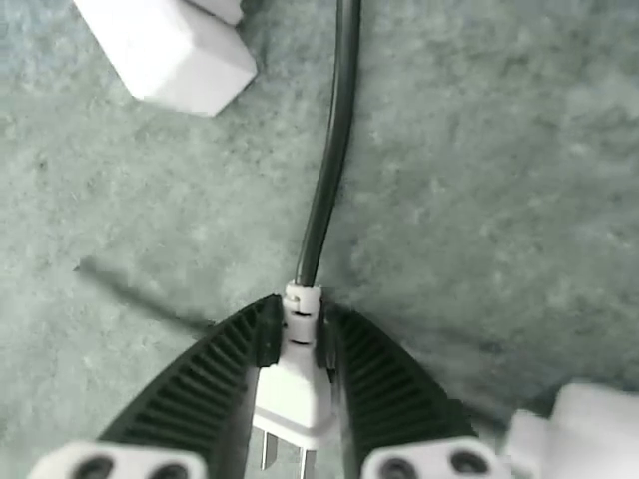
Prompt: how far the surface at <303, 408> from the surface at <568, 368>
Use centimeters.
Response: 6.6cm

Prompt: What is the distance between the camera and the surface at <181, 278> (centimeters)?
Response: 14.7cm

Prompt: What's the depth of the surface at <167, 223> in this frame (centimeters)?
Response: 14.6cm

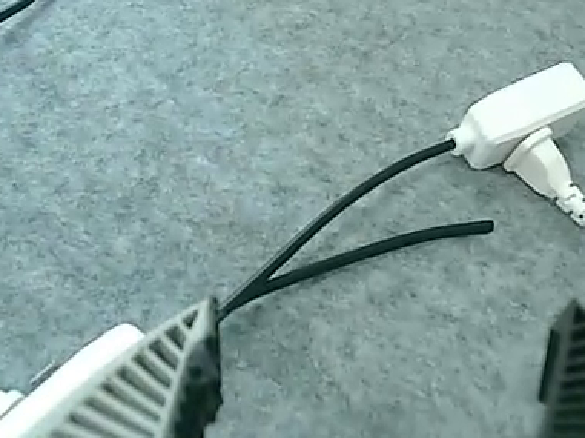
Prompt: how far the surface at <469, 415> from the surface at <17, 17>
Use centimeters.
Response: 24.9cm

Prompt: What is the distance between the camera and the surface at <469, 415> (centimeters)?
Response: 21.8cm

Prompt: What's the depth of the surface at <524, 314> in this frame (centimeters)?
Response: 24.0cm

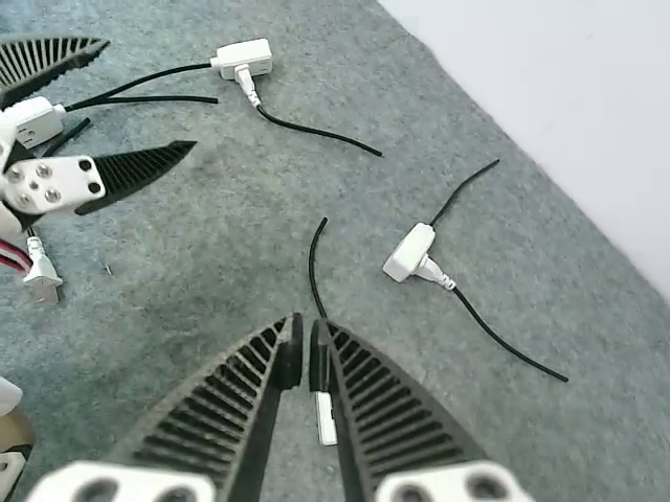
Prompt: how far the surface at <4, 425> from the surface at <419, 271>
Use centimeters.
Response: 30.7cm

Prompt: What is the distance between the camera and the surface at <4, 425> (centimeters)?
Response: 28.4cm

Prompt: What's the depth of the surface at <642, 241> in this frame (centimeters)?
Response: 46.1cm

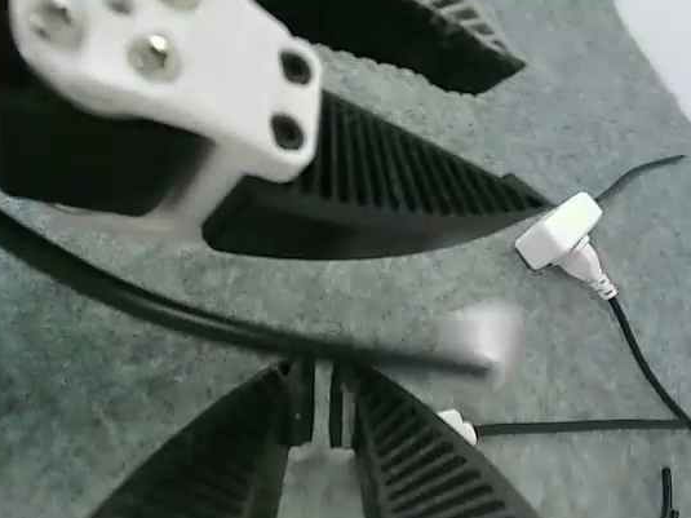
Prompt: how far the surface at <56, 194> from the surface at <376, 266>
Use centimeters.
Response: 22.4cm

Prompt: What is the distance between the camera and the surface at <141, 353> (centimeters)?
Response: 24.5cm

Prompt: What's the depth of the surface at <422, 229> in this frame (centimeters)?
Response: 9.6cm

